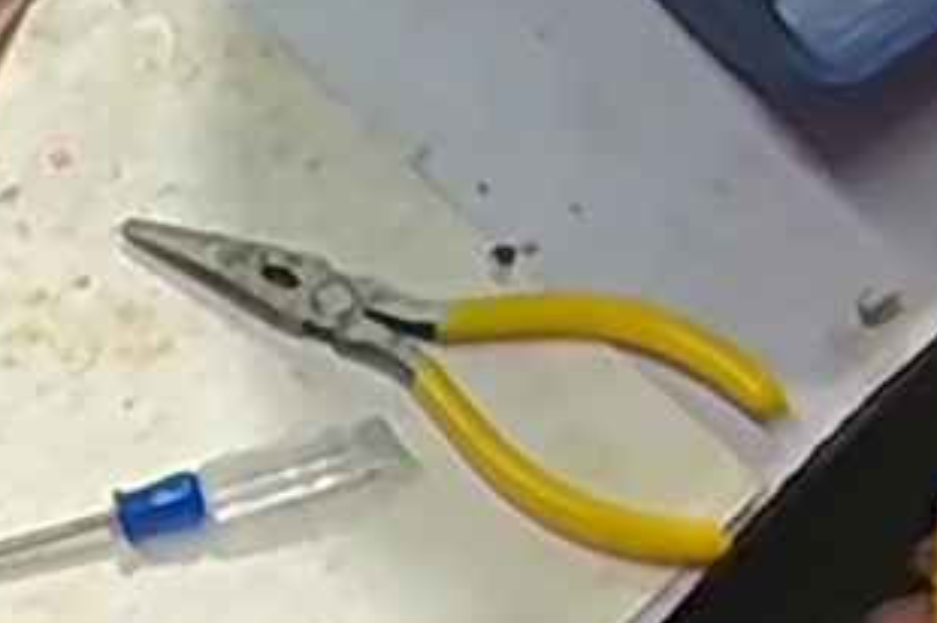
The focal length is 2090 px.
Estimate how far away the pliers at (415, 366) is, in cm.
40.7
